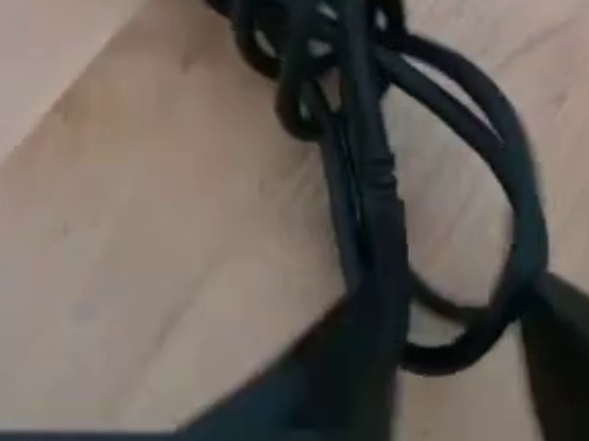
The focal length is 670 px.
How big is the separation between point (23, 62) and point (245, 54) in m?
0.047

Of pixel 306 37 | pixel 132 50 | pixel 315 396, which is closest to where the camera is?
pixel 315 396

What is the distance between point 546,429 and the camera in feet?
0.294

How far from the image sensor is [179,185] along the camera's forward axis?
14.4 cm

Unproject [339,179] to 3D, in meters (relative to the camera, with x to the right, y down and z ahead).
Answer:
(0.010, -0.008, 0.135)

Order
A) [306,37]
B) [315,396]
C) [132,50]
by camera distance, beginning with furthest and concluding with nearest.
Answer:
[132,50] → [306,37] → [315,396]

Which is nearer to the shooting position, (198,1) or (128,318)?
(128,318)

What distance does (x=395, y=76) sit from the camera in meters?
0.133

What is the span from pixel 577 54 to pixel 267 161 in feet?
0.275

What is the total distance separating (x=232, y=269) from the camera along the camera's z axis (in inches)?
5.48

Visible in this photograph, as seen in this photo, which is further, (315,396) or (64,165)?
(64,165)

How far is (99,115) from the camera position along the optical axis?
147 millimetres

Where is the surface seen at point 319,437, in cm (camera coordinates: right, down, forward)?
(0.2, 1.9, 5.8)

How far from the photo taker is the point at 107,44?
15.2 cm

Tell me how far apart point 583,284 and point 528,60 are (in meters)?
0.057

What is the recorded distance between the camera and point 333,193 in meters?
0.135

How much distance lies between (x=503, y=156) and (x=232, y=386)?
0.223ft

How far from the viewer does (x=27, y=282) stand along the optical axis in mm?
136

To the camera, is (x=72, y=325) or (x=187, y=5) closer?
(x=72, y=325)

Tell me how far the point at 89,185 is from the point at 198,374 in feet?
0.146

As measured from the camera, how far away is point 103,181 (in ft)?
0.470

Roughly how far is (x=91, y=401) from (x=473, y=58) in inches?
4.40

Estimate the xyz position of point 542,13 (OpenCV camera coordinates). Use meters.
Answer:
(0.064, -0.054, 0.162)
